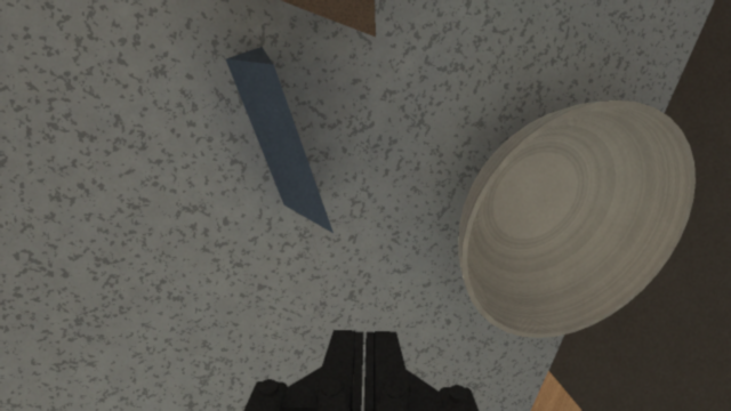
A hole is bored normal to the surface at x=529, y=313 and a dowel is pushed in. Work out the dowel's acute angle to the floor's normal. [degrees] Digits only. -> 65
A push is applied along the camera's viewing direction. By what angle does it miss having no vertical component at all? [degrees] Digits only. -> 60
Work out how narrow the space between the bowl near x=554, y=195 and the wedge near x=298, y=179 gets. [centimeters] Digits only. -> 7.0
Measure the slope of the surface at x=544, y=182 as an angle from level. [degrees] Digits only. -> 0
